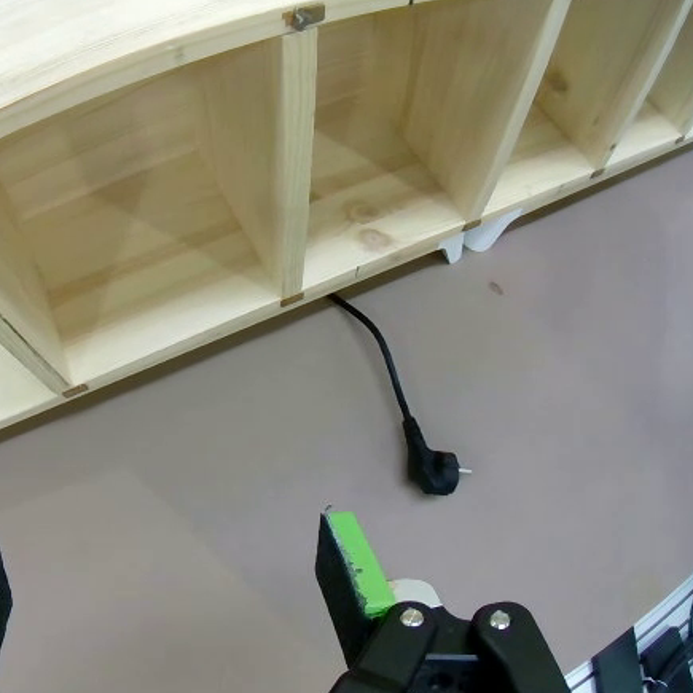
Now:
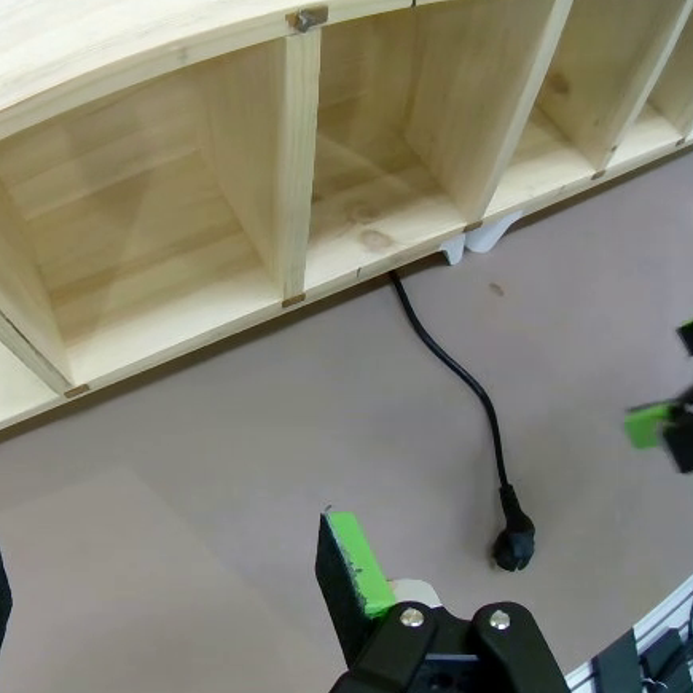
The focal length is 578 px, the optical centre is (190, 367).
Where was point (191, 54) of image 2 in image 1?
[188, 53]
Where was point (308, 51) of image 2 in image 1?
[305, 50]
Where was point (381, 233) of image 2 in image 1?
[380, 232]
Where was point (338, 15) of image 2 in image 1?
[335, 13]
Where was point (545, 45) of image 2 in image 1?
[544, 43]
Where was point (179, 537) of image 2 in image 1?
[178, 537]
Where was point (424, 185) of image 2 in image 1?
[422, 184]
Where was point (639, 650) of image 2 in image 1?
[639, 649]
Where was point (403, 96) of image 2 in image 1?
[402, 94]
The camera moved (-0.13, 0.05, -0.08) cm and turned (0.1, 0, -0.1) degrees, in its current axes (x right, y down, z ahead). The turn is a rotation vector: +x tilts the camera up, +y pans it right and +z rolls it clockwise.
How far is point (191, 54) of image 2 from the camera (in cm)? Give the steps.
In image 1: (188, 53)
Lens distortion: too large to triangulate
Estimated depth ≈ 22.7 cm
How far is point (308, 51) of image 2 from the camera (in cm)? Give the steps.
In image 1: (305, 50)
Lens distortion: too large to triangulate
Estimated depth ≈ 25.2 cm
